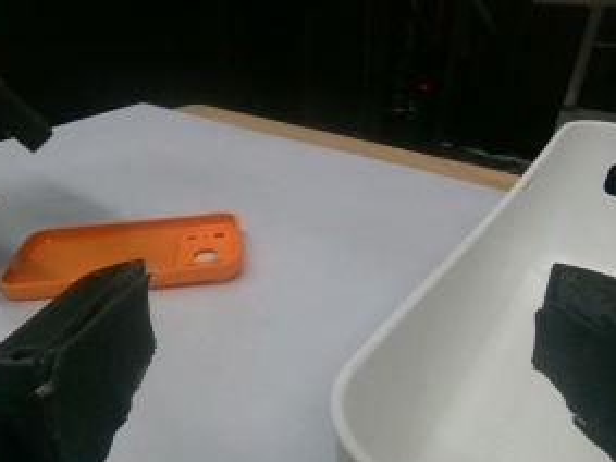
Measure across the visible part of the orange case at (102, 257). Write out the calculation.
Real span ~ 15.3 cm
Endpoints: (8, 267), (237, 245)
Apparent span = sqrt((237 - 8)**2 + (267 - 245)**2) = 230 px
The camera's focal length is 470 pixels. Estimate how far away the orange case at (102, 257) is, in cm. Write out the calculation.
Distance from the camera = focal length * real span / apparent span = 470 * 15.3 / 230 = 31.3 cm
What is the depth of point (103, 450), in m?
0.075
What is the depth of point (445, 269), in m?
0.146
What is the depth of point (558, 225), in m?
0.300
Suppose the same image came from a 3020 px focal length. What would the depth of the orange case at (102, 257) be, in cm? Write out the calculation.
Distance from the camera = focal length * real span / apparent span = 3020 * 15.3 / 230 = 200.9 cm
